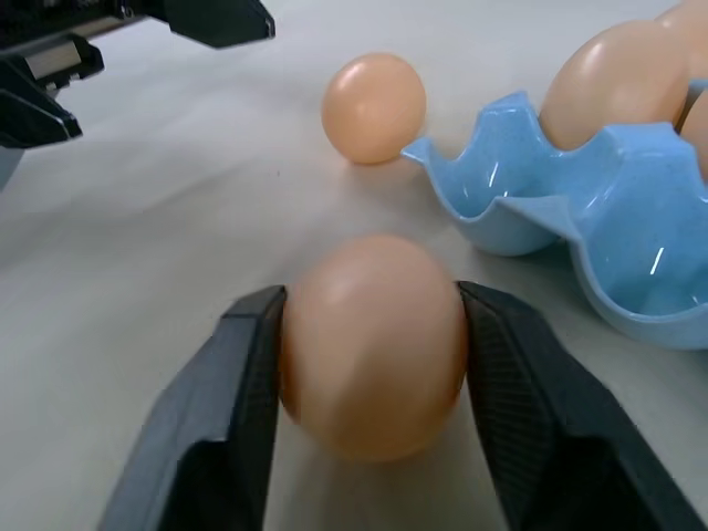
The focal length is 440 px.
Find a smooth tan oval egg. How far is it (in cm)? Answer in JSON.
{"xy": [370, 342], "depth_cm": 8.0}
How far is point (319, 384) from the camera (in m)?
0.081
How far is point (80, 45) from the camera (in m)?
0.169
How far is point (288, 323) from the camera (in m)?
0.089
